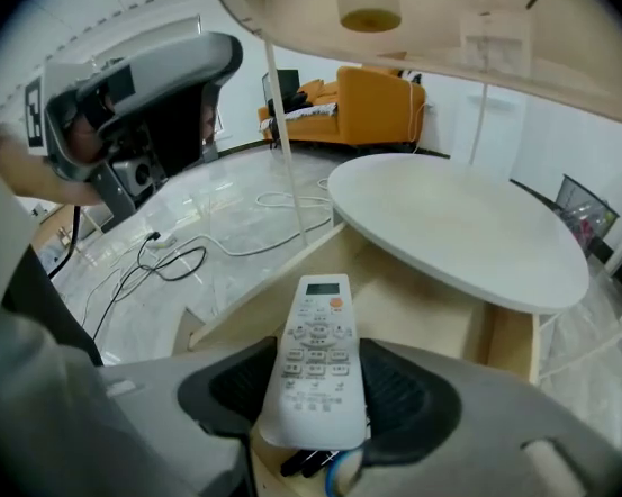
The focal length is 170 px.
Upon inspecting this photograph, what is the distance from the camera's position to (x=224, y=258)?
45.9 cm

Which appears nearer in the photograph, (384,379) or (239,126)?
(384,379)

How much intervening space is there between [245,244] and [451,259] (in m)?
0.493

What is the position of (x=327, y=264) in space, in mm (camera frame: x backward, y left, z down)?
(-209, -21, 20)

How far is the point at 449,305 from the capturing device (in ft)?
0.564

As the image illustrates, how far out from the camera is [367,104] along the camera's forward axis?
0.707 m

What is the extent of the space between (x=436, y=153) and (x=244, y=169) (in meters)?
1.504

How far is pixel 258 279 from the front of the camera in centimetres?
38.5

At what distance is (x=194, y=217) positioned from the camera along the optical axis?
725mm

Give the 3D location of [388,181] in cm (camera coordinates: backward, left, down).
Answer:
(-23.5, -11.7, -10.3)

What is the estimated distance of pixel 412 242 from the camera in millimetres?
124

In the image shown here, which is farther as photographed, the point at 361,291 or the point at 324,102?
the point at 324,102

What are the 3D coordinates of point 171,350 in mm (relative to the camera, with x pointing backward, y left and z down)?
(-96, 106, 75)

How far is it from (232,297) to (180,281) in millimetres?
199

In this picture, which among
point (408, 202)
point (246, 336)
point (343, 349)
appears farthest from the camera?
point (408, 202)

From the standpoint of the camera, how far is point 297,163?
47.37 inches

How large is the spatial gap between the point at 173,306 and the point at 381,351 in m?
0.477

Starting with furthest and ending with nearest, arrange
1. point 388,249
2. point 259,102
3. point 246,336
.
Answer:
point 259,102, point 246,336, point 388,249

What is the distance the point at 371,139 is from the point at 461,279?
1012 mm

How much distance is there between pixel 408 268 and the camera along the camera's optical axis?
0.227 m

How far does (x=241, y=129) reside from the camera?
238.8 centimetres

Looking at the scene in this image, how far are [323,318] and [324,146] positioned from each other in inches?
75.00

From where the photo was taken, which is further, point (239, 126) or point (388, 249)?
point (239, 126)
